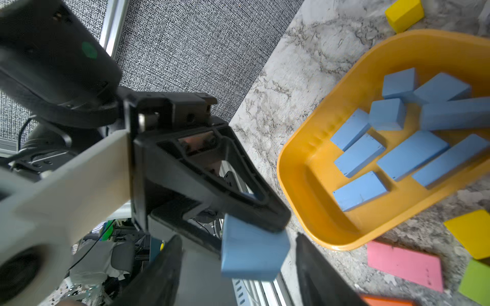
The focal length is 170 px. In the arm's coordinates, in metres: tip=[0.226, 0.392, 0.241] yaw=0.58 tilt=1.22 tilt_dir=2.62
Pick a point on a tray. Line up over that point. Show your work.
Tray: at (299, 190)
Going straight down, the gripper lands at: (239, 246)
Error right in the image ≈ -0.073 m, ignoring height (the point only appears right of the landing spot because of the viewpoint)
Error up in the image ≈ 0.086 m
Image right, in the arm's axes = (cos(yaw), sin(yaw)) = (cos(0.58), sin(0.58)) = (0.836, 0.548)
Image up, in the arm's axes = (-sin(yaw), cos(yaw)) = (-0.548, 0.836)
Move = error right * image right + error up * image up = -0.073 * (0.836, 0.548) + 0.086 * (-0.548, 0.836) = (-0.108, 0.032) m
Target = tip + move = (0.226, 0.392) + (-0.108, 0.032) = (0.118, 0.424) m
Distance to move = sqrt((-0.108)^2 + 0.032^2) = 0.113 m
Already lined up (within 0.02 m)? 0.113 >= 0.02, so no
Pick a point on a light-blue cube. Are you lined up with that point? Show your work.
Light-blue cube: at (252, 251)
Going straight down, the gripper lands at: (239, 246)
Error right in the image ≈ 0.010 m
Error up in the image ≈ -0.003 m
Image right, in the arm's axes = (cos(yaw), sin(yaw)) = (cos(0.58), sin(0.58)) = (0.836, 0.548)
Image up, in the arm's axes = (-sin(yaw), cos(yaw)) = (-0.548, 0.836)
Move = error right * image right + error up * image up = 0.010 * (0.836, 0.548) + (-0.003) * (-0.548, 0.836) = (0.010, 0.003) m
Target = tip + move = (0.226, 0.392) + (0.010, 0.003) = (0.236, 0.395) m
Distance to move = sqrt(0.010^2 + 0.003^2) = 0.010 m
Lined up (within 0.02 m)? 0.010 < 0.02, so yes
